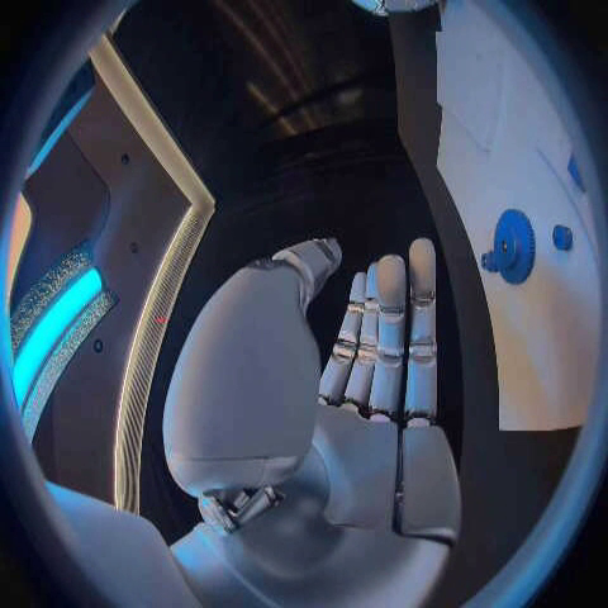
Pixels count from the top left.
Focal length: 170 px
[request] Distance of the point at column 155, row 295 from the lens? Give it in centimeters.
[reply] around 105.2 centimetres
